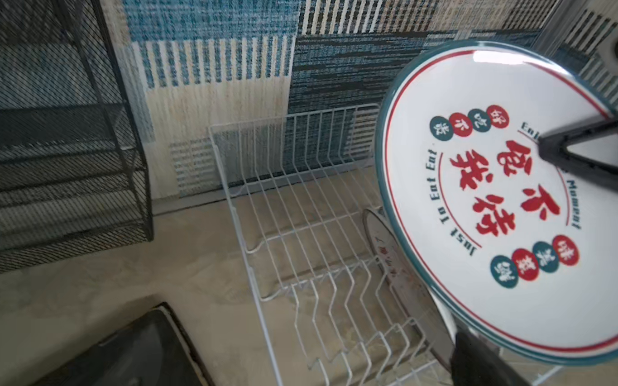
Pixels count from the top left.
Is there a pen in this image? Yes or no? No.
Can you see the round plate? Yes or no? Yes.
